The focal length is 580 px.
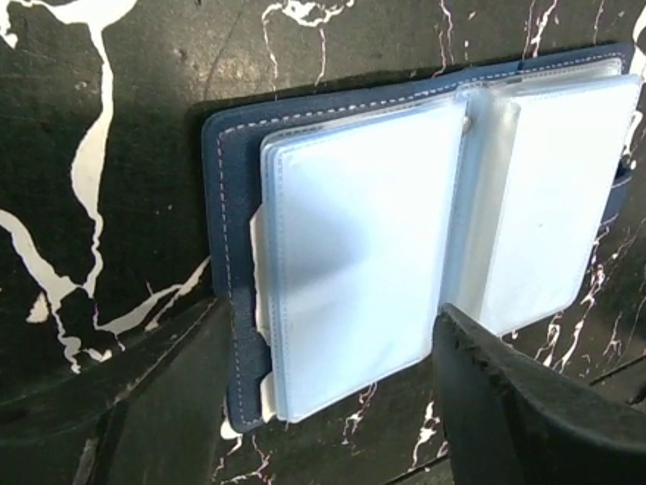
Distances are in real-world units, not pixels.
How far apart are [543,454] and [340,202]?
0.303ft

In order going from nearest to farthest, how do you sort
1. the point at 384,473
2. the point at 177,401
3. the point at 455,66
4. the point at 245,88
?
1. the point at 177,401
2. the point at 245,88
3. the point at 455,66
4. the point at 384,473

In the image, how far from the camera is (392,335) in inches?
7.40

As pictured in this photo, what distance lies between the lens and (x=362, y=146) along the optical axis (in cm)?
14.5

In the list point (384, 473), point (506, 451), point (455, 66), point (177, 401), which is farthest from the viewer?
point (384, 473)

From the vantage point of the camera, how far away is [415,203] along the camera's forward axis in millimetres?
165

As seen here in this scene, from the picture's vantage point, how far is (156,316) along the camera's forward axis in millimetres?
150

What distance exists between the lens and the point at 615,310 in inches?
12.12

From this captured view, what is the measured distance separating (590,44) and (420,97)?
79mm

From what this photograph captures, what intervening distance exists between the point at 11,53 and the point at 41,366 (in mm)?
74

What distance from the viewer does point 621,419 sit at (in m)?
0.074

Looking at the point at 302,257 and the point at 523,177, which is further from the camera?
the point at 523,177

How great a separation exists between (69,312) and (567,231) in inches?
6.33

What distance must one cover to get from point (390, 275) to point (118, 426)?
110 millimetres

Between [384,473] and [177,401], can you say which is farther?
[384,473]

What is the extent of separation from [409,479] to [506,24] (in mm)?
211

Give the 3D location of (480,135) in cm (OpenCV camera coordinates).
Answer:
(4.7, -3.2, 16.9)

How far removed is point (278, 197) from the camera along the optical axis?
13.8 cm

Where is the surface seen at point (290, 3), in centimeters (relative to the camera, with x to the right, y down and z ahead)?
(-0.7, -5.3, 12.8)

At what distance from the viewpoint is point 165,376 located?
9.5cm

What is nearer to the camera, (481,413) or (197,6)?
(481,413)

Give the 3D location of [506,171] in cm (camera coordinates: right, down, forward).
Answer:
(5.5, -2.1, 17.2)

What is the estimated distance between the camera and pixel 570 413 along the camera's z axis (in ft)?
0.251
